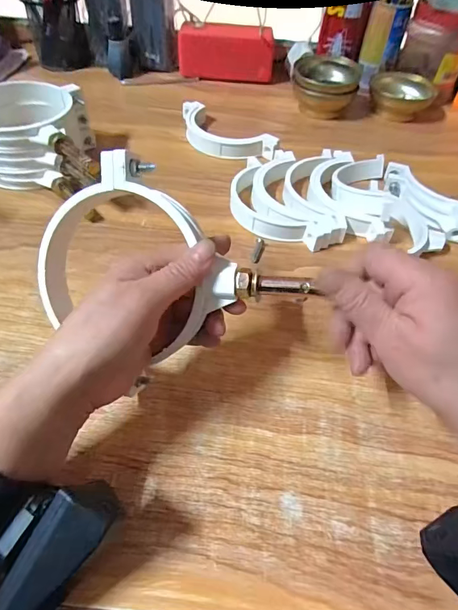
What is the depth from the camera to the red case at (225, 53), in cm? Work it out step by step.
Opposite edges: (178, 49), (274, 56)
Real size across the view ≈ 15.5 cm
Size in the image = √((274 - 178)² + (56 - 49)²) = 96 px
Focal length ≈ 400 px
Distance = focal length · real size / size in the image = 400 · 15.5 / 96 = 64.6 cm
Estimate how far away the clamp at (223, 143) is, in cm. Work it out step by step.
Opposite edges: (182, 109), (274, 151)
Real size across the view ≈ 13.2 cm
Size in the image = √((274 - 182)² + (151 - 109)²) = 101 px
Distance = focal length · real size / size in the image = 400 · 13.2 / 101 = 52.3 cm
